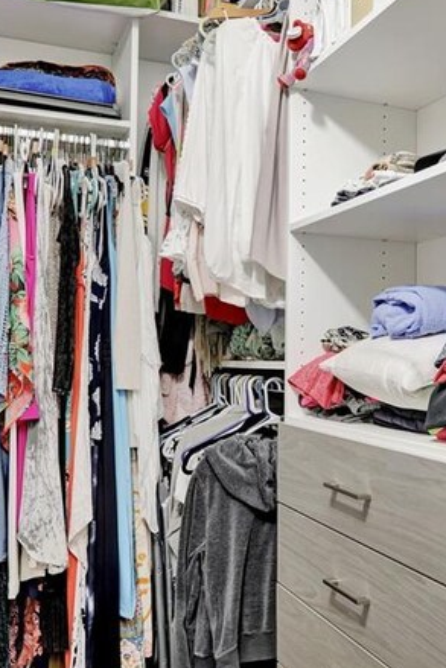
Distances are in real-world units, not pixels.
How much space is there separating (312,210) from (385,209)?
0.92 ft

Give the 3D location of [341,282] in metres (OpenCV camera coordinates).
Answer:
(0.30, -0.13, 1.81)

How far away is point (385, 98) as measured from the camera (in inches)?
70.7

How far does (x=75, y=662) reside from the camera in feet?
6.71

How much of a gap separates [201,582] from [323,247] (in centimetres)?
96

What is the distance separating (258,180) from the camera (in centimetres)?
183

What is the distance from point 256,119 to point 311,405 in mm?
740

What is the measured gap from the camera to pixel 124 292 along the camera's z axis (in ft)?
7.03

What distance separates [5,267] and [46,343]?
23 cm

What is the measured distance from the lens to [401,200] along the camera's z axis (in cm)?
140

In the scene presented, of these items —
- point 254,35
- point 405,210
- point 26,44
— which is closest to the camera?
point 405,210

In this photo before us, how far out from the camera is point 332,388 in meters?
1.61

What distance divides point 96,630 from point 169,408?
0.69 metres

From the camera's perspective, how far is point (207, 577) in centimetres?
192

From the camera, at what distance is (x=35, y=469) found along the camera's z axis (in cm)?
205

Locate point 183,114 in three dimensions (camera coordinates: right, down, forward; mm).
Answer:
(-112, -659, 2216)

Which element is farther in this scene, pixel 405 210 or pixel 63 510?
pixel 63 510

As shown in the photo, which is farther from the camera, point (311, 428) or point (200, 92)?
point (200, 92)

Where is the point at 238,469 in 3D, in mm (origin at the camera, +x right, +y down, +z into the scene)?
(45, 364, 1935)

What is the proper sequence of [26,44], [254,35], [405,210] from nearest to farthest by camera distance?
[405,210] < [254,35] < [26,44]

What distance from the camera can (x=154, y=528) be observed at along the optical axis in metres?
2.15

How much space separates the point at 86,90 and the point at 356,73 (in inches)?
38.6

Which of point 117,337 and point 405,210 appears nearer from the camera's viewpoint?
point 405,210
